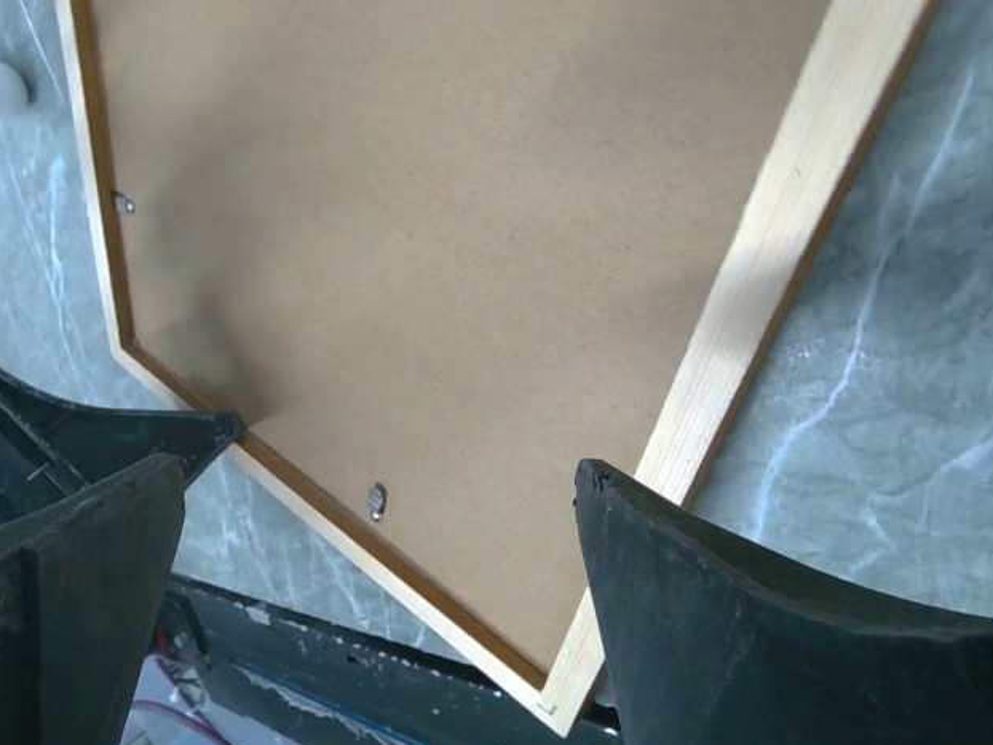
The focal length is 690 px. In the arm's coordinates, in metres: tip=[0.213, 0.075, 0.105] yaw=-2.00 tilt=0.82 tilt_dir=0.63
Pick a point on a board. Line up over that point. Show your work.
Board: at (454, 230)
Going straight down, the gripper lands at: (598, 331)
Offset right in the image ≈ -0.054 m
Offset up in the image ≈ 0.020 m
Image right, in the arm's axes = (cos(yaw), sin(yaw)) = (cos(-2.00), sin(-2.00)) = (-0.416, -0.909)
Image up, in the arm's axes = (-sin(yaw), cos(yaw)) = (0.909, -0.416)
Move = offset right · image right + offset up · image up = -0.054 · (-0.416, -0.909) + 0.020 · (0.909, -0.416) = (0.041, 0.041) m
Target = tip + move = (0.213, 0.075) + (0.041, 0.041) = (0.254, 0.116) m
Length of the move = √(0.041² + 0.041²) = 0.058 m
Lined up already (within 0.02 m)? 0.058 ≥ 0.02, so no
